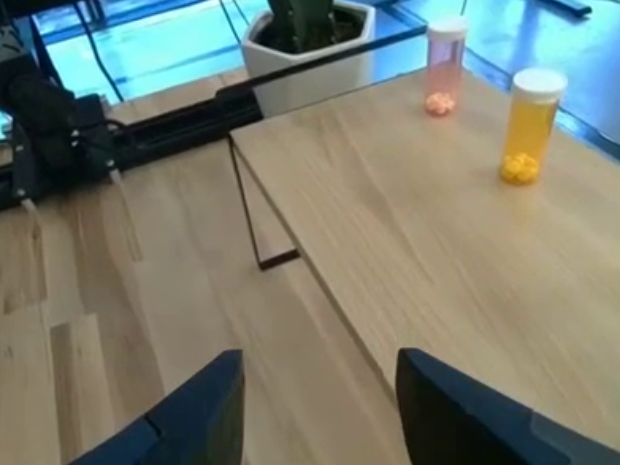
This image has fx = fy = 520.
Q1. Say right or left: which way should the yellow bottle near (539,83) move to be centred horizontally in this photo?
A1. left

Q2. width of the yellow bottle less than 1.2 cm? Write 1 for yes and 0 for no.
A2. 0

